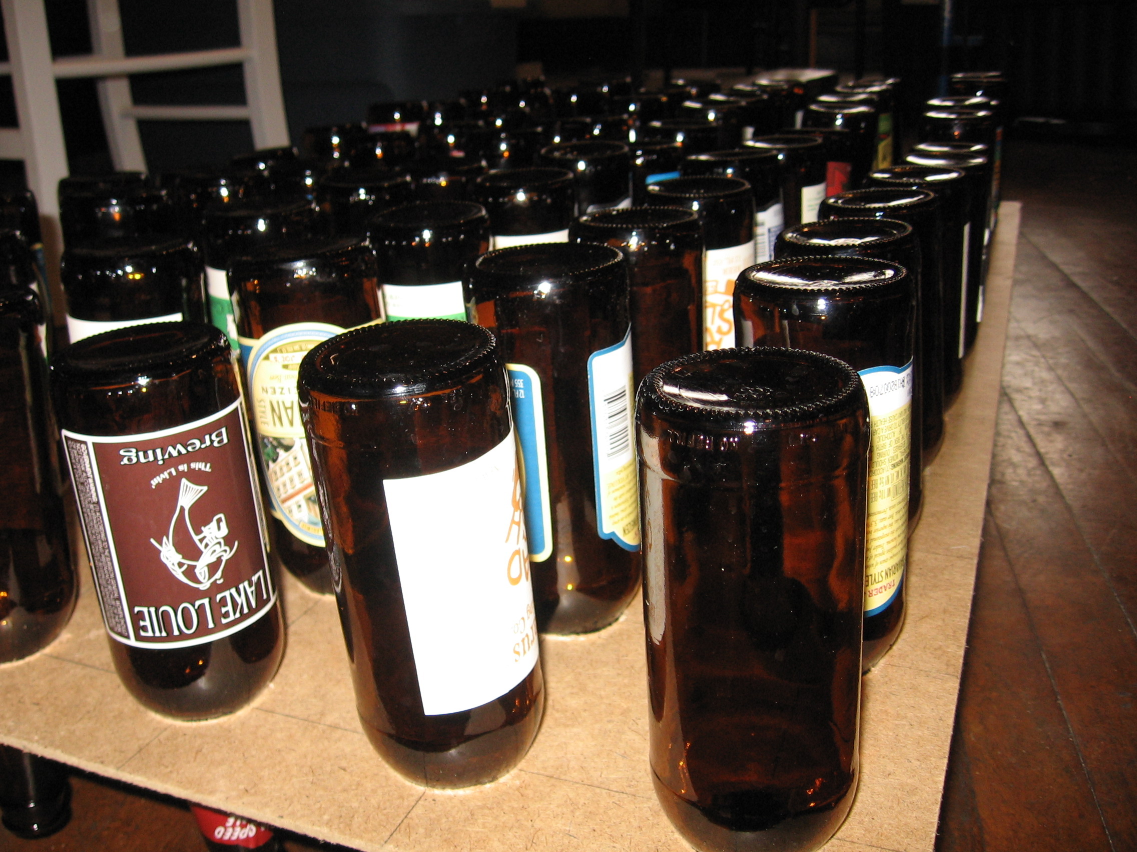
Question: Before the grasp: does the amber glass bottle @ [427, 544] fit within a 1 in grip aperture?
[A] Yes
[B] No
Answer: B

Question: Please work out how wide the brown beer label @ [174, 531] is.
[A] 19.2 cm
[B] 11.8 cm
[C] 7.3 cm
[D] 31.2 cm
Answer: C

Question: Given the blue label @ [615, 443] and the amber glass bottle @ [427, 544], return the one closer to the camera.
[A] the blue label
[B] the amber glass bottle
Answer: B

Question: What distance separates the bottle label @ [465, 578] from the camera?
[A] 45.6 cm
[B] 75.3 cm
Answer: A

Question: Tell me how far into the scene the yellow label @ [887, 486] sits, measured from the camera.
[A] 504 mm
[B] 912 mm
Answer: A

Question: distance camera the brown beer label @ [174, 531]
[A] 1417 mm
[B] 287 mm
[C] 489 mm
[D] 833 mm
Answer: C

